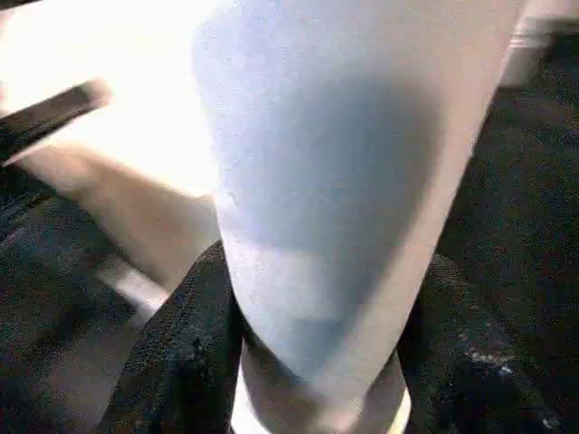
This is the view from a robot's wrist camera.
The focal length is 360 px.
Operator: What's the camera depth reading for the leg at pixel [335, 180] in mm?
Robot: approx. 53 mm
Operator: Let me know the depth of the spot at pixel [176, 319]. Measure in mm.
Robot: approx. 70 mm
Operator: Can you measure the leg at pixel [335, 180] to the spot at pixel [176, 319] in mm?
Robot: approx. 43 mm
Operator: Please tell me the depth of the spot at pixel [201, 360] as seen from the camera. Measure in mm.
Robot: approx. 68 mm
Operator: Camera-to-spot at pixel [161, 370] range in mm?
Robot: approx. 60 mm
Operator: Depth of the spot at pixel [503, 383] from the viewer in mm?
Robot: approx. 57 mm
